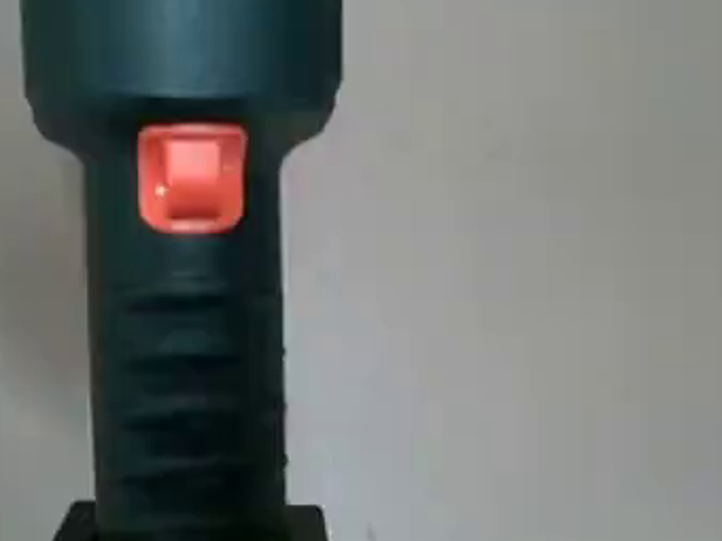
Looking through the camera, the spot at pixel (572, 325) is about 12.7 in away.
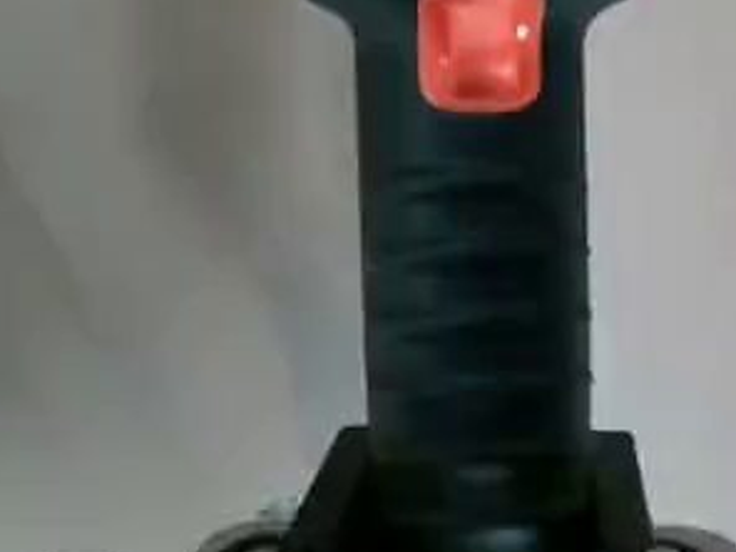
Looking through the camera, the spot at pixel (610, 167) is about 16.5 in away.
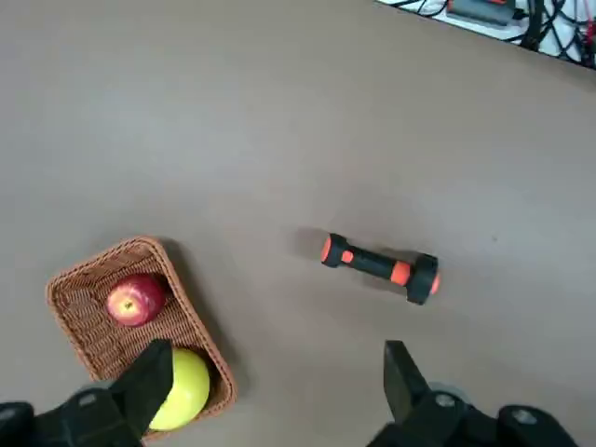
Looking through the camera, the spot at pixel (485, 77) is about 22.2 in away.
